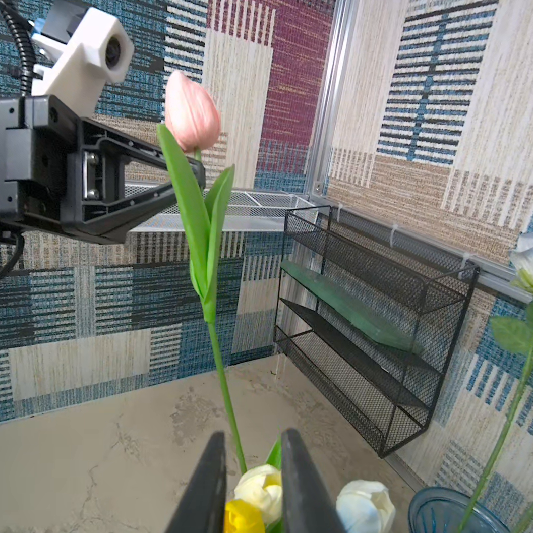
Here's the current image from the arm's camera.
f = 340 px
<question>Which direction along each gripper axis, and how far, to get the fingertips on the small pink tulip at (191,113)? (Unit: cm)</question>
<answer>4.0 centimetres to the left, 7.0 centimetres up, 15.8 centimetres forward.</answer>
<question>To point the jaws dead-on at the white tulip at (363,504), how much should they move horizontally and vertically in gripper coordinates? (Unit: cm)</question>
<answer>7.0 centimetres to the right, 14.6 centimetres down.</answer>
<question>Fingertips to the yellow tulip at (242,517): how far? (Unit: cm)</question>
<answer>Roughly 13.6 centimetres.</answer>
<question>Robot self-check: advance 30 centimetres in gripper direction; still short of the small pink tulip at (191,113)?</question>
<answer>No.</answer>
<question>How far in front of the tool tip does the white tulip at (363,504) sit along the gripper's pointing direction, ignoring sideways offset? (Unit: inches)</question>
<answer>Roughly 2.8 inches.</answer>
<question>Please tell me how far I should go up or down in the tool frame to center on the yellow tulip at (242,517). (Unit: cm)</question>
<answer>12.6 centimetres down.</answer>
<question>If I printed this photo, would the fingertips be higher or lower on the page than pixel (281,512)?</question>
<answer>Higher.</answer>
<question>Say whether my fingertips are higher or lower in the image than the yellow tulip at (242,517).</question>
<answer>Higher.</answer>
